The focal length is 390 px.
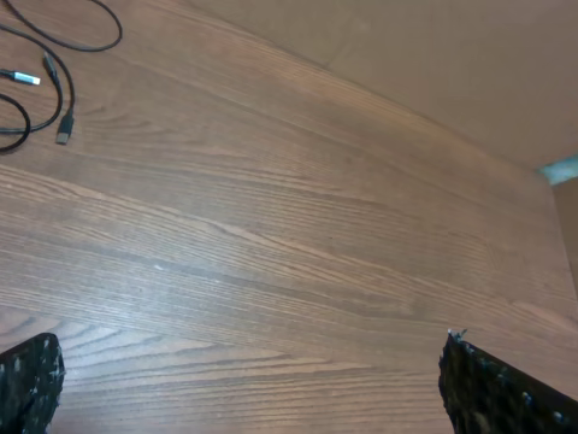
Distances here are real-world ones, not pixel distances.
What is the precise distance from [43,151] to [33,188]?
51 millimetres

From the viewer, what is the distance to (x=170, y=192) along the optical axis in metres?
0.525

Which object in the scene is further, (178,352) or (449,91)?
(449,91)

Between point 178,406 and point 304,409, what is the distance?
0.571 feet

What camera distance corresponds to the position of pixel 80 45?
1.709 feet

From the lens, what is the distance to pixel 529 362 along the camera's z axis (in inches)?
31.98

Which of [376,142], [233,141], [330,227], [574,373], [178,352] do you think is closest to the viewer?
[178,352]

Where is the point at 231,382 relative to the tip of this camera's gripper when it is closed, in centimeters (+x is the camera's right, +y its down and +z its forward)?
(-6.4, 17.5, 39.4)

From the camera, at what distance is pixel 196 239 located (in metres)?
0.523

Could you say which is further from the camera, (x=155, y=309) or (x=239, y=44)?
(x=239, y=44)

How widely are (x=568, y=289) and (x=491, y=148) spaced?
38.0 cm

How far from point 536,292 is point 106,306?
892 mm

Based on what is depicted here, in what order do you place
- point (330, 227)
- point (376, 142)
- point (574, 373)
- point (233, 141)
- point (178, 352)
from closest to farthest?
1. point (178, 352)
2. point (233, 141)
3. point (330, 227)
4. point (376, 142)
5. point (574, 373)

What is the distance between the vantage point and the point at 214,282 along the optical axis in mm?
518

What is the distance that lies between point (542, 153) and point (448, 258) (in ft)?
1.486

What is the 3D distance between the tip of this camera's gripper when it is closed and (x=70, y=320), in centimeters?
40.4

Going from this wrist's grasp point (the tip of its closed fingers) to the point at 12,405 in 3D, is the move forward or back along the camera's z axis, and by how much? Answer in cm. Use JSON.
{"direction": "back", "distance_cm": 2.1}

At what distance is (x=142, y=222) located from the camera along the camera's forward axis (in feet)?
1.611

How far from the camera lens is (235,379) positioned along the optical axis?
1.615 feet

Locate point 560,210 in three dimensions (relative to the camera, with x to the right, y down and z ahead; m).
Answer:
(0.707, -0.017, 1.077)

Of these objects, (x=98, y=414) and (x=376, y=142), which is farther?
(x=376, y=142)

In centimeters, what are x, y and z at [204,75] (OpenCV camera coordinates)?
(-13.7, -22.7, 61.7)

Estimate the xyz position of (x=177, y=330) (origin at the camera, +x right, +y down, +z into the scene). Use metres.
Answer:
(-0.138, 0.140, 0.472)

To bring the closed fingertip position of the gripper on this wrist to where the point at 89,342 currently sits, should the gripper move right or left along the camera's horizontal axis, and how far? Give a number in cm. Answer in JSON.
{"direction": "left", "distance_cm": 21.3}

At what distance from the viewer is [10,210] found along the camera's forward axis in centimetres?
41.5

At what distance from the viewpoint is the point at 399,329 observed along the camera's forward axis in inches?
26.02

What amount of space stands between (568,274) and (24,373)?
1.189 metres
